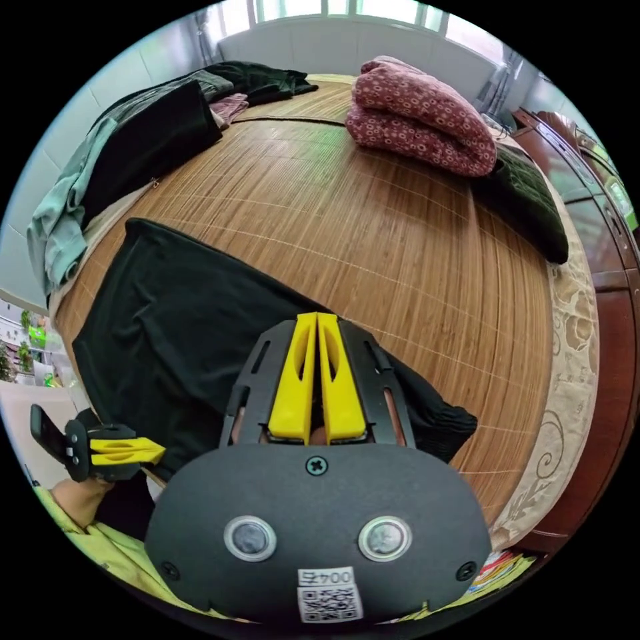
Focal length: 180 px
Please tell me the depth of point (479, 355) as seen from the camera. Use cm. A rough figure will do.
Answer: 20 cm.
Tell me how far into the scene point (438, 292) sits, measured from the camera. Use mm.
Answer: I'd estimate 218 mm.
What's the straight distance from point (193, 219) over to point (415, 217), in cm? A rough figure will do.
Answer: Approximately 37 cm.
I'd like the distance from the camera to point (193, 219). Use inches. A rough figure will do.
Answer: 10 in from the camera.
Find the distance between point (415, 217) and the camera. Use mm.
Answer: 241 mm.
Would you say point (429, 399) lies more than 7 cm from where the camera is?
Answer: Yes.
